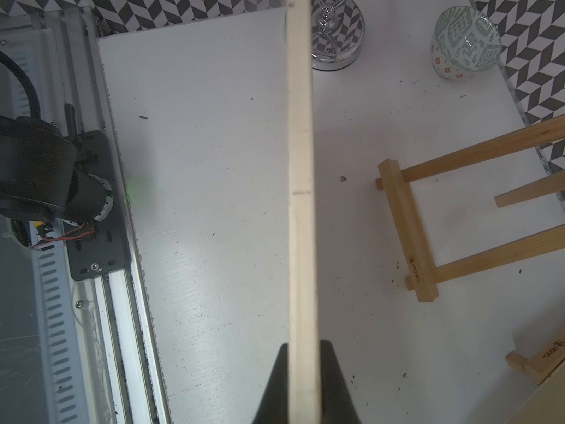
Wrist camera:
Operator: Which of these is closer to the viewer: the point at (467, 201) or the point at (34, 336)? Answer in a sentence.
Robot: In the comparison between the point at (467, 201) and the point at (34, 336), the closer to the camera is the point at (34, 336).
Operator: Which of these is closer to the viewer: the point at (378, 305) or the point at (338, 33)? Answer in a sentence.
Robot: In the comparison between the point at (378, 305) and the point at (338, 33), the closer to the camera is the point at (378, 305).
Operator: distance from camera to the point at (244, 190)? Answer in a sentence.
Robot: The camera sees the point at (244, 190) at a depth of 37.6 centimetres.
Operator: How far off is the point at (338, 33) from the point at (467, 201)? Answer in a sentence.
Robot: The distance separating the point at (467, 201) and the point at (338, 33) is roughly 35.8 centimetres.
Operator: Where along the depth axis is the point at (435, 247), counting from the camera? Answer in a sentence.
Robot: Looking through the camera, the point at (435, 247) is about 38.8 centimetres away.
